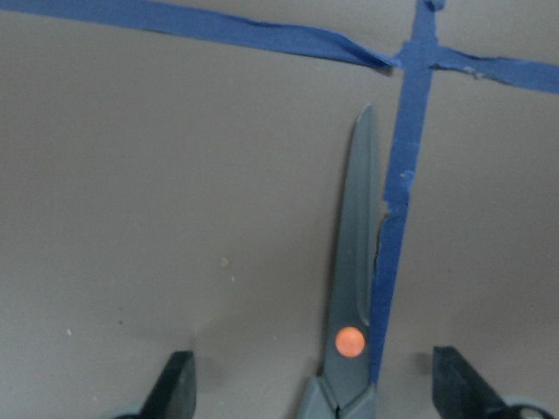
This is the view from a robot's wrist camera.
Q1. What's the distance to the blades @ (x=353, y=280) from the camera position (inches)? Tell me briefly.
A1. Depth: 5.6 inches.

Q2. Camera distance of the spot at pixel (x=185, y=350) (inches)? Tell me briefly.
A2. That's 5.7 inches.

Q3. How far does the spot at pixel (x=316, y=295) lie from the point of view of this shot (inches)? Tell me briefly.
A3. 5.7 inches from the camera.

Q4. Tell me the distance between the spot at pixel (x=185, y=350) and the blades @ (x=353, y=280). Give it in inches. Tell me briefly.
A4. 2.5 inches

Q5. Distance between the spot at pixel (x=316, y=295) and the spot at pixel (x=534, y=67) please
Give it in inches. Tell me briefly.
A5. Roughly 4.4 inches in a straight line.

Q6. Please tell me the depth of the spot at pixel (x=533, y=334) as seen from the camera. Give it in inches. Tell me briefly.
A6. Approximately 5.9 inches.

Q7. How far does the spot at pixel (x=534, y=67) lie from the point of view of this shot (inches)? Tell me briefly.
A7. 5.7 inches or so.

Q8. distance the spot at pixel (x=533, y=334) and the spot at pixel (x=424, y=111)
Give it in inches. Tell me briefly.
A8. roughly 3.6 inches

